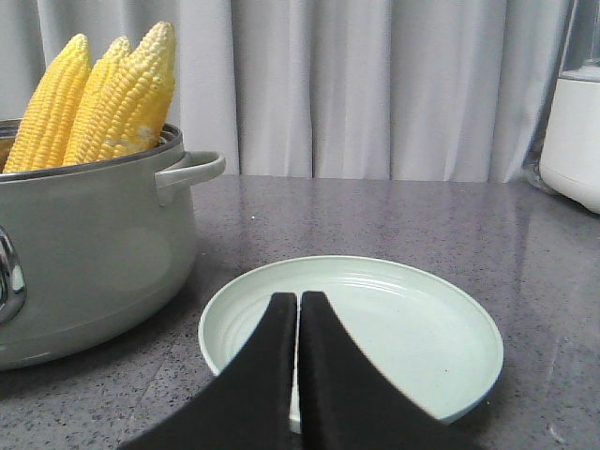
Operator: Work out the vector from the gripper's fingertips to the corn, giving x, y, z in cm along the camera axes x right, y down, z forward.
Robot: (-22.2, -9.8, 28.2)
